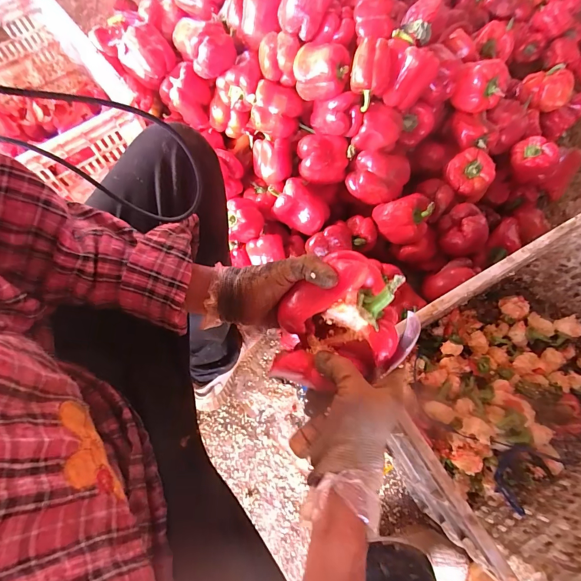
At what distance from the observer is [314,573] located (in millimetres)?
237

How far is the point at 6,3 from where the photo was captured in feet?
2.628

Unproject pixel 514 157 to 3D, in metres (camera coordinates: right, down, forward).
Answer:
(0.508, -0.302, 0.755)

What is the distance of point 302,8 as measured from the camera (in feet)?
1.949

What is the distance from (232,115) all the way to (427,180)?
45.1 centimetres

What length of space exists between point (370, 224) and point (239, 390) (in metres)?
0.459

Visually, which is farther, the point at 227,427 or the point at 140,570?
the point at 227,427

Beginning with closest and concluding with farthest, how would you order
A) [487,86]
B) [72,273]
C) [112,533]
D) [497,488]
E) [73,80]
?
[112,533]
[72,273]
[497,488]
[487,86]
[73,80]

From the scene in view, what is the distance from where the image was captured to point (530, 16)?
3.310ft

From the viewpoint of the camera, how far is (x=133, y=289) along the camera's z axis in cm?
31.3

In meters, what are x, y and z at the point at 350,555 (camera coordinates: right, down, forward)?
(0.042, 0.185, 0.233)

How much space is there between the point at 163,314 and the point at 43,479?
16.5cm

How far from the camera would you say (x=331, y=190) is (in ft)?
2.428

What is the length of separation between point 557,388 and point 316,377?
0.588m

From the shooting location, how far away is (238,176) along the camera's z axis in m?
0.699

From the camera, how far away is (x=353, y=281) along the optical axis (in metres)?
0.307

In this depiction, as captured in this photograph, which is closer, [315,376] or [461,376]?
[315,376]

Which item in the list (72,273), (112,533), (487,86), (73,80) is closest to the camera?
(112,533)

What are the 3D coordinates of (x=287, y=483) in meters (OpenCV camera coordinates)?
(-0.007, 0.387, 0.670)

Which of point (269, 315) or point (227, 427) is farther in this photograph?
point (227, 427)

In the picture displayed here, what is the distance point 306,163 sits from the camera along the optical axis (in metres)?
0.680

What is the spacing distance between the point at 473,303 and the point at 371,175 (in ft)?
1.222

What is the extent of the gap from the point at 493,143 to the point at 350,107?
34.5 centimetres
